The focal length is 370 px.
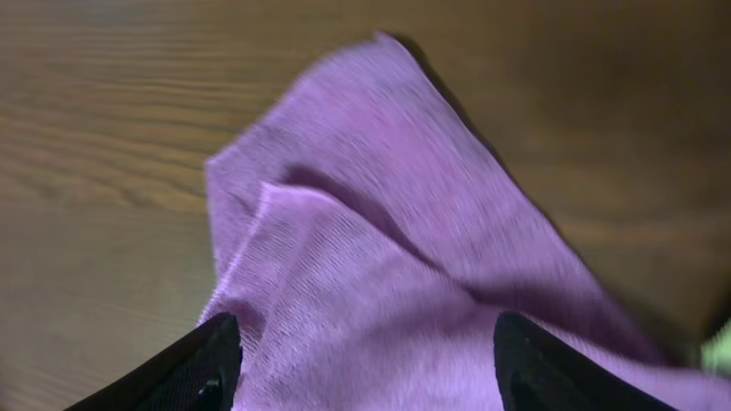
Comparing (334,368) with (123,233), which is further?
(123,233)

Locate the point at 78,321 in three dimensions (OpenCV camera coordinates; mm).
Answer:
(-225, 93, 291)

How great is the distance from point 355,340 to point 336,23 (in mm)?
198

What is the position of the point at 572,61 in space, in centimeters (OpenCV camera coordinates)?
(11.1, -7.6, 19.4)

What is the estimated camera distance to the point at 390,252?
0.737 feet

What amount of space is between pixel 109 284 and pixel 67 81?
0.161 meters

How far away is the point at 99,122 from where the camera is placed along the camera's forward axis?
27.8cm

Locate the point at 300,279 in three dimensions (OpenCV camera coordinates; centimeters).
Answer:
(-4.0, 4.9, 24.0)

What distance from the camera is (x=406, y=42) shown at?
0.712 ft

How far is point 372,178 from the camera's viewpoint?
22.5 cm

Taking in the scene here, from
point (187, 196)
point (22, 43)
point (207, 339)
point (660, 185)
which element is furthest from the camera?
point (22, 43)

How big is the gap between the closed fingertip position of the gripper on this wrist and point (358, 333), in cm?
14.5

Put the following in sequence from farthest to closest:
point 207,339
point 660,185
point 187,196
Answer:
1. point 187,196
2. point 660,185
3. point 207,339

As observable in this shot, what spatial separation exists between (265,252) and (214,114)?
0.101 m

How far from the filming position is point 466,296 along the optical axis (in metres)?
0.214

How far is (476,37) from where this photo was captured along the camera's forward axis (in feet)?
0.678

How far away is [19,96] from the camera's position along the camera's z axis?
297 millimetres

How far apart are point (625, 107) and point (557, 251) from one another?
8.2 cm

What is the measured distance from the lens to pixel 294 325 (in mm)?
243

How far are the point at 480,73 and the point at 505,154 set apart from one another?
48mm

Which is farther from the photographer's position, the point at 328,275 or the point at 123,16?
the point at 123,16

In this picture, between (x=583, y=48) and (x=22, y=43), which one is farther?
(x=22, y=43)

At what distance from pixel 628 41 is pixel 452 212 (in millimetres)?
125

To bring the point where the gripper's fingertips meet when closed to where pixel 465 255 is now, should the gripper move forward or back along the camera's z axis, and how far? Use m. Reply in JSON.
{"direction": "forward", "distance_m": 0.118}

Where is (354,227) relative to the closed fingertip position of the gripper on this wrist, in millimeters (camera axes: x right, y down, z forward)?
(-4, -20, 135)

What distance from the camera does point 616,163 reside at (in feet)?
0.627

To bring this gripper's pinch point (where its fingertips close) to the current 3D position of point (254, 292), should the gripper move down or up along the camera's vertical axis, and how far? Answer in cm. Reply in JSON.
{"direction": "down", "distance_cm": 2.5}
